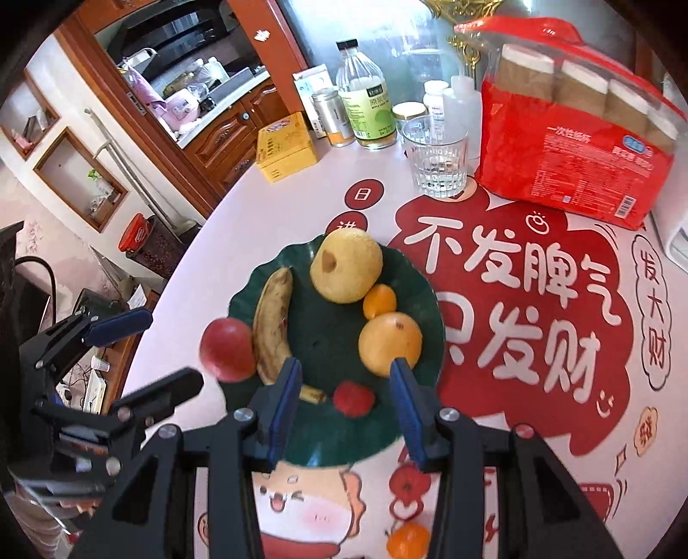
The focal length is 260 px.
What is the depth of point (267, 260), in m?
0.349
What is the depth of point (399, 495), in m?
0.164
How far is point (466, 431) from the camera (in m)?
0.068
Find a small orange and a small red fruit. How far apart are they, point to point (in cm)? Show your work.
Small orange: at (381, 299), depth ~ 23.8 cm
Small red fruit: at (352, 398), depth ~ 20.4 cm
Gap across the image ~ 8.5 cm
Depth gap = 23.8 - 20.4 = 3.4 cm
Total distance = sqrt(gap across the image**2 + depth gap**2) = sqrt(8.5**2 + 3.4**2) = 9.2 cm
